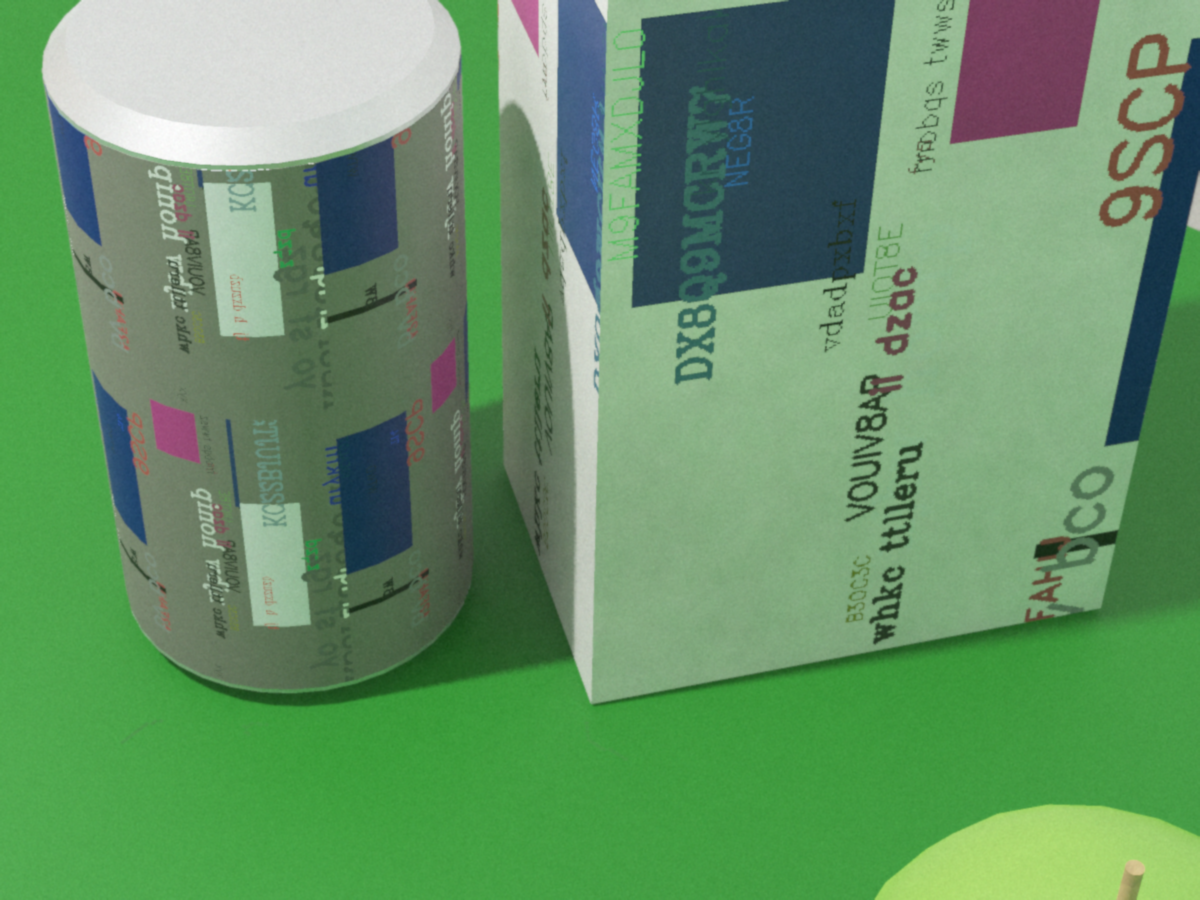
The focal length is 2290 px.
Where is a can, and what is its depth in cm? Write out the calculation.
Location: (274, 322)
Opposite edges: (87, 349), (467, 339)
Size in pixels = sqrt((467 - 87)^2 + (349 - 339)^2) = 380 px
Physical size: about 6.4 cm
Distance = focal length * physical size / size in pixels = 2290 * 6.4 / 380 = 38.6 cm
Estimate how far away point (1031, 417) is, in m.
0.400
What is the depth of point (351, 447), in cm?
38.1
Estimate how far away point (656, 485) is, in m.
0.387
